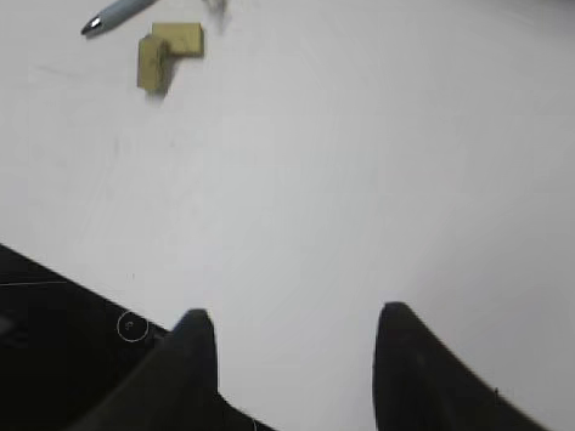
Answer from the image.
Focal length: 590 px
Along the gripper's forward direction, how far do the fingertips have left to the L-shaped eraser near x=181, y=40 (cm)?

31.2cm

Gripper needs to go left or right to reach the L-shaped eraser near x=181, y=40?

left

